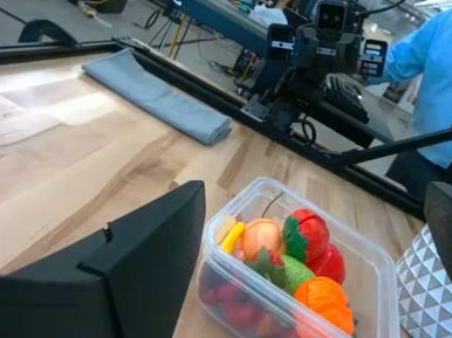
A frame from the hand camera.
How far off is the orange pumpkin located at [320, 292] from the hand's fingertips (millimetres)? About 224 millimetres from the orange pumpkin located at [320, 292].
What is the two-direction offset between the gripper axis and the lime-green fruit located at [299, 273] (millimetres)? In the end effector's frame, pointing the fingers straight at the lime-green fruit located at [299, 273] calls for a shift of 3 millimetres right and 171 millimetres down.
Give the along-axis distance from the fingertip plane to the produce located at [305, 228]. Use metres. Close to 0.203 metres.
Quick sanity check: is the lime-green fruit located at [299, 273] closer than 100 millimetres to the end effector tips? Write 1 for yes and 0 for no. 0
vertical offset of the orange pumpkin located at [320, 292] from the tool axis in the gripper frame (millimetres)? The up/down move of the end effector in its own frame that lines it up with the orange pumpkin located at [320, 292] is 170 millimetres down.
